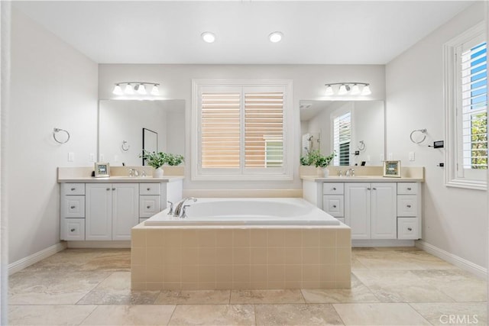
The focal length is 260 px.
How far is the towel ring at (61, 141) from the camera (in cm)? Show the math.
Endpoints: (52, 135), (70, 135)
Real size ~ 19.5 cm
Apparent size = 70 - 52 = 18 px
Depth = focal length * real size / apparent size = 260 * 19.5 / 18 = 281.7 cm
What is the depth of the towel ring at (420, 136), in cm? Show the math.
Endpoints: (409, 136), (427, 136)
Real size ~ 19.6 cm
Apparent size = 427 - 409 = 18 px
Depth = focal length * real size / apparent size = 260 * 19.6 / 18 = 283.1 cm
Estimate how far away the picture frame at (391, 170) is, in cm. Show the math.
Endpoints: (391, 160), (391, 177)
Real size ~ 21.3 cm
Apparent size = 177 - 160 = 17 px
Depth = focal length * real size / apparent size = 260 * 21.3 / 17 = 325.8 cm
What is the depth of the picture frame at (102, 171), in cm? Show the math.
Endpoints: (94, 170), (109, 170)
Real size ~ 20.1 cm
Apparent size = 109 - 94 = 15 px
Depth = focal length * real size / apparent size = 260 * 20.1 / 15 = 348.4 cm
